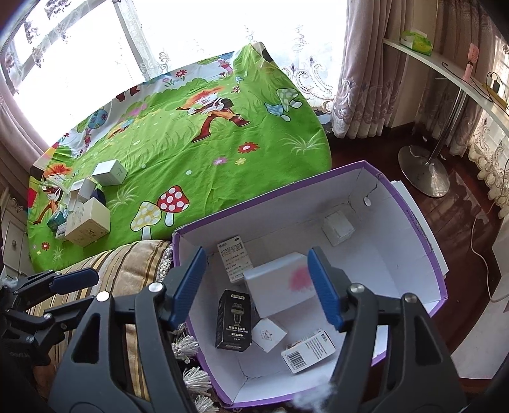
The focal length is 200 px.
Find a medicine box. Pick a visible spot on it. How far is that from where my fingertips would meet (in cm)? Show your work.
Where the fingertips would meet: pixel (259, 251), depth: about 12.9 cm
Medicine box: pixel (235, 262), depth: about 28.2 cm
Ahead = object depth - fingertip depth = 28.2 - 12.9 = 15.3 cm
Right of the fingertips: about -3.4 cm
Down from the fingertips: about 6.2 cm
Straight-line distance = sqrt(ahead^2 + right^2 + down^2) = sqrt(15.3^2 + (-3.4)^2 + 6.2^2) = 16.9 cm
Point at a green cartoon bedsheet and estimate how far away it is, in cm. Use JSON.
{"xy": [197, 152], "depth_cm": 33.7}
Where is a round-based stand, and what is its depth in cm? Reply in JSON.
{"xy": [423, 172], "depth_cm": 88.5}
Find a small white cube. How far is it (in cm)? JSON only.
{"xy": [338, 229], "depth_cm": 28.4}
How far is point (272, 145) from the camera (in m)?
0.310
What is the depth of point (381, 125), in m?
0.938
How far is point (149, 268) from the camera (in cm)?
19.5
